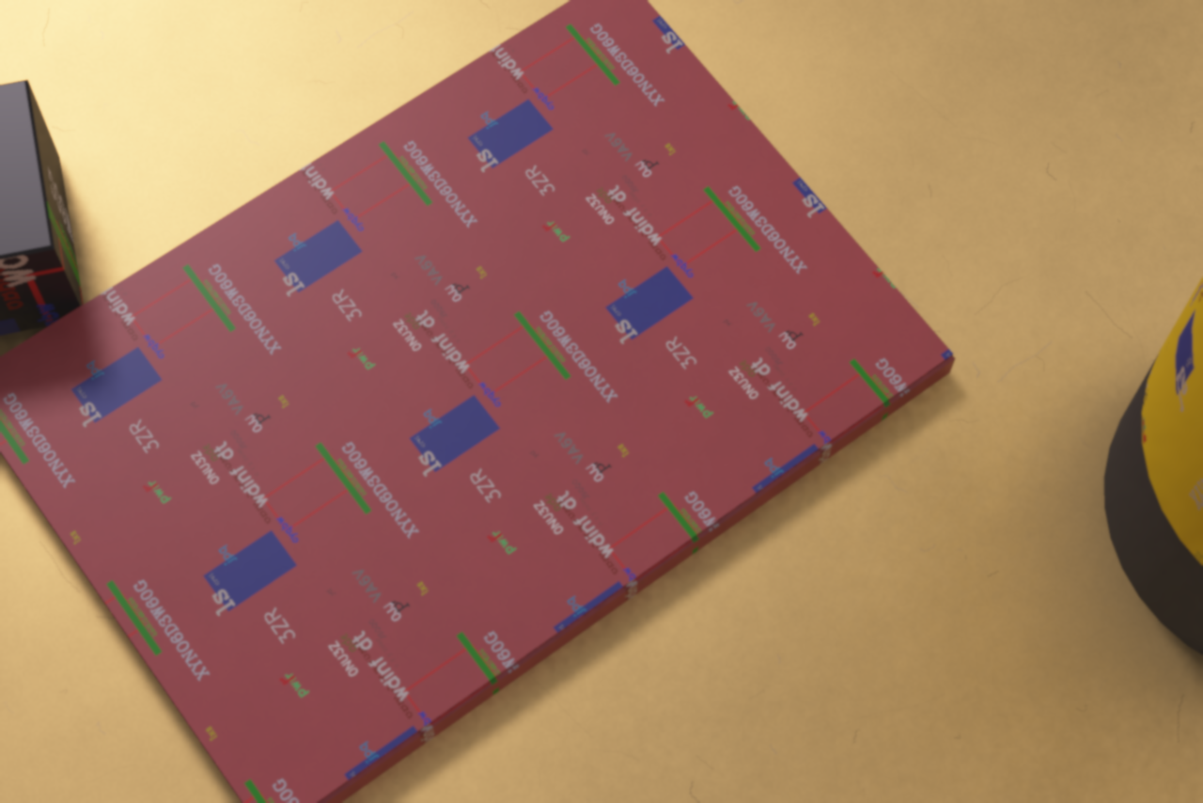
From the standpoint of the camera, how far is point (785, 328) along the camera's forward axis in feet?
1.828

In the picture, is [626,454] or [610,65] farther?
[610,65]

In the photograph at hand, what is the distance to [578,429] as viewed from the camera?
547 millimetres

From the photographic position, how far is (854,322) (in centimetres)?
55.8

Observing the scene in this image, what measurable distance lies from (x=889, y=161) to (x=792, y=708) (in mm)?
143

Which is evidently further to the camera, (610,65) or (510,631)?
(610,65)

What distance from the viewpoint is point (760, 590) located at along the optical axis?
0.542 m

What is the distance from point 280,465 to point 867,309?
14.3 centimetres

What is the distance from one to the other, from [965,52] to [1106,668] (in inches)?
6.42

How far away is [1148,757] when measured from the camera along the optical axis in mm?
528

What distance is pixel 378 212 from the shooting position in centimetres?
56.7

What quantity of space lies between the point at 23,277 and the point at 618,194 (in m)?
0.141

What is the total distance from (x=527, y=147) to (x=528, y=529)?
99mm

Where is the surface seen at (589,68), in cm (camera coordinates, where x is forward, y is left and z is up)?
(58.4, 0.3, 8.2)

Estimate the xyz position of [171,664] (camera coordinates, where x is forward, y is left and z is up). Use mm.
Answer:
(523, 95, -58)

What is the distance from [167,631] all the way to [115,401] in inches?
2.28

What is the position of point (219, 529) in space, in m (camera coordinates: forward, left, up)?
(0.536, 0.087, -0.029)

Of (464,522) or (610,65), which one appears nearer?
(464,522)

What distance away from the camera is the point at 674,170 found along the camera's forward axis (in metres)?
0.573

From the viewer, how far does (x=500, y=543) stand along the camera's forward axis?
536 mm

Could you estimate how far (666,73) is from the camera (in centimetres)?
58.3
